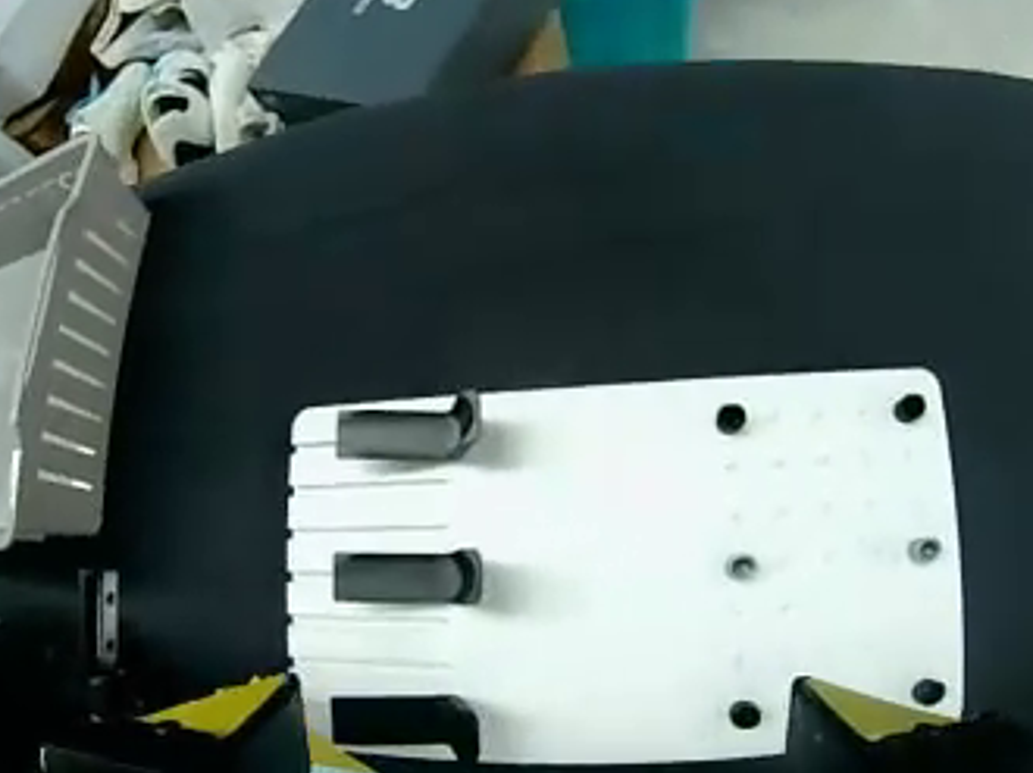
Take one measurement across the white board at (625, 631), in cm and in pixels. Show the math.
Physical size ≈ 15.8 cm
Endpoints: (613, 388), (633, 763)
Apparent size = √((633 − 613)² + (763 − 388)²) = 376 px
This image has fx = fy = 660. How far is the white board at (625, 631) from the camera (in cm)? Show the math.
Distance = focal length × physical size / apparent size = 660 × 15.8 / 376 = 27.7 cm
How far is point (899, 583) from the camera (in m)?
0.243
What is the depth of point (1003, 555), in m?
0.243
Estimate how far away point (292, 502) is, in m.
0.293
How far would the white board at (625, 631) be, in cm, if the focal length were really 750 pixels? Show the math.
Distance = focal length × physical size / apparent size = 750 × 15.8 / 376 = 31.5 cm
